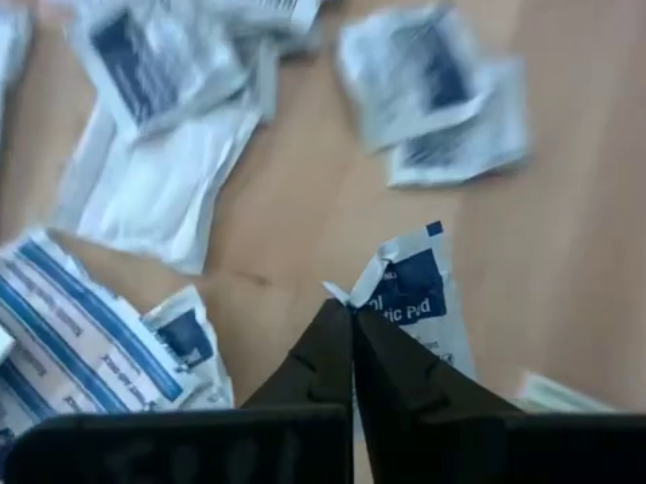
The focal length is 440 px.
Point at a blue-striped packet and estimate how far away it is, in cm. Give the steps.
Location: (409, 59)
Edge pixels: (347, 92), (477, 47)
Size in the image = √((477 - 347)² + (92 - 47)²) = 138 px
Physical size ≈ 5.3 cm
Depth = focal length · physical size / size in the image = 440 · 5.3 / 138 = 16.9 cm
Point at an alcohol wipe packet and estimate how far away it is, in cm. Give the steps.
Location: (152, 47)
Edge pixels: (96, 86), (219, 22)
Size in the image = √((219 - 96)² + (86 - 22)²) = 139 px
Physical size ≈ 5.2 cm
Depth = focal length · physical size / size in the image = 440 · 5.2 / 139 = 16.5 cm
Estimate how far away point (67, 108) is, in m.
0.163
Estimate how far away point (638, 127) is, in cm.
16.2
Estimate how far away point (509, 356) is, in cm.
15.4
